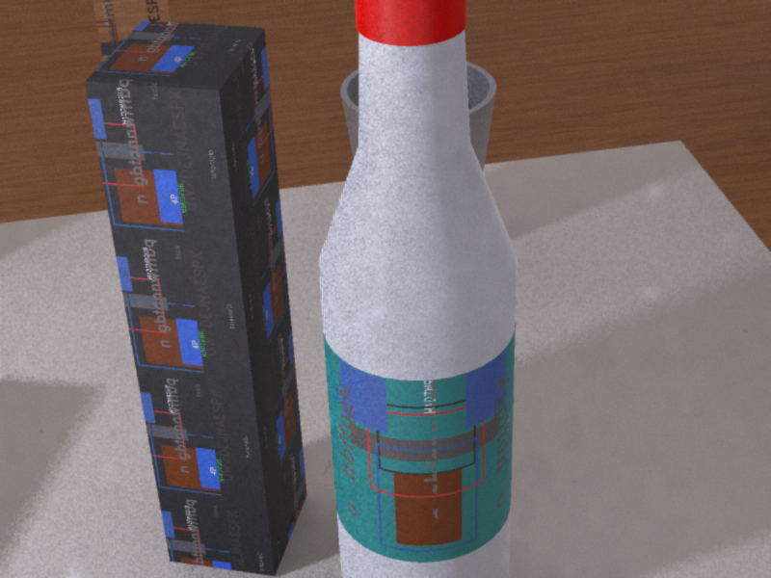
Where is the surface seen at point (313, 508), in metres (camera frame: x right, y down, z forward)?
(-0.028, 0.085, 0.511)

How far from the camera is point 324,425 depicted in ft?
1.809

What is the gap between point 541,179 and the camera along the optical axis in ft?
2.351

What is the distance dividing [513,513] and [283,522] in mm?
88

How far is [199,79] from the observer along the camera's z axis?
0.376 m

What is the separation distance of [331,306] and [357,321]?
1.2 cm

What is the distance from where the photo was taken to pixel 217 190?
391 mm

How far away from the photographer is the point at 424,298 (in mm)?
374

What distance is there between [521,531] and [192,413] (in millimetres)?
137

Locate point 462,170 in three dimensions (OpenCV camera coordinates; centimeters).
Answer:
(2.1, -3.3, 37.1)

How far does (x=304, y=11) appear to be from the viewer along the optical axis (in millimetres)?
2572

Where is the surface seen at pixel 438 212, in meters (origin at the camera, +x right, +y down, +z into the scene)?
(0.015, -0.021, 0.369)

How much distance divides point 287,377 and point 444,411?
0.092 m

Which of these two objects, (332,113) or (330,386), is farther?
(332,113)

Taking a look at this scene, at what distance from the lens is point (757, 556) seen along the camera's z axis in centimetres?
48.2

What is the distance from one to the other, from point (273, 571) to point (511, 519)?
0.303 feet

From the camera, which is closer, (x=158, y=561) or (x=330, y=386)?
(x=330, y=386)

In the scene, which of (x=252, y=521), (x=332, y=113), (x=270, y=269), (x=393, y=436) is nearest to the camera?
(x=393, y=436)

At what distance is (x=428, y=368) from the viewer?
0.386 m

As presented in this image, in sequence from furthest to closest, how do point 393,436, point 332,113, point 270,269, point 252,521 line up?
1. point 332,113
2. point 252,521
3. point 270,269
4. point 393,436

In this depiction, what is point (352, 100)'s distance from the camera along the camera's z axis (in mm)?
633

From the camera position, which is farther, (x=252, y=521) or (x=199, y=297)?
(x=252, y=521)

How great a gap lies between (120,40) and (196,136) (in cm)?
189.8
